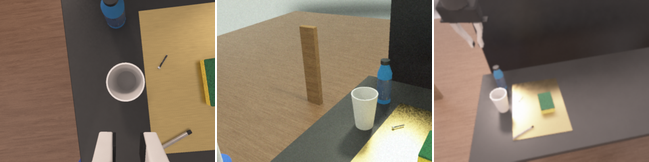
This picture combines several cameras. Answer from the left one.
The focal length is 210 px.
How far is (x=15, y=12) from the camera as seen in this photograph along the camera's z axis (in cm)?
150.8

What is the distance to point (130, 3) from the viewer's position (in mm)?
527

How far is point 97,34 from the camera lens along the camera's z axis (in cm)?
53.8

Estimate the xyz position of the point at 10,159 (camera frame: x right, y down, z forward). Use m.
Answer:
(-0.667, 0.535, 1.537)

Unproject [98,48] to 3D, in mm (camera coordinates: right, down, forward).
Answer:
(-23, -81, 539)

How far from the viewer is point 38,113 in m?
1.508

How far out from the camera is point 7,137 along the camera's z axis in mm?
1536

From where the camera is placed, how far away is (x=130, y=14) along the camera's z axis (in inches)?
20.78

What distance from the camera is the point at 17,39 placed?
1511mm

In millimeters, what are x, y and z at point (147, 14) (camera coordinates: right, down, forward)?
(98, -164, 520)

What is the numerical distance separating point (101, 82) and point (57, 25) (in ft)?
3.494

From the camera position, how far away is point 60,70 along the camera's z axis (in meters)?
1.483

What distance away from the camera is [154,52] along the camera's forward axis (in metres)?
0.521
